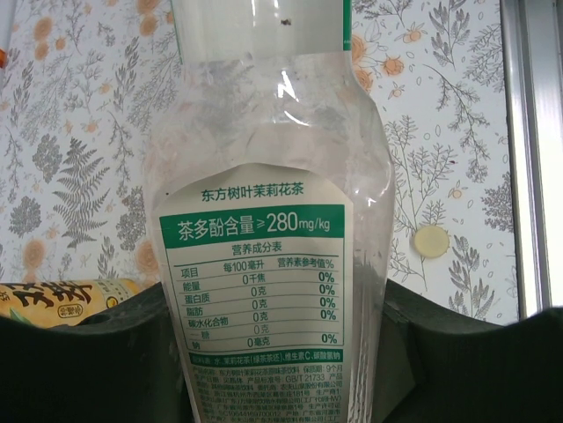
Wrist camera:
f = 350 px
the spot at pixel (223, 256) depth: 75 millimetres
3D dist the spot at pixel (247, 20) to the metal frame post at pixel (532, 132): 338 millimetres
the metal frame post at pixel (532, 132) or the spot at pixel (294, 217) nearer camera: The spot at pixel (294, 217)
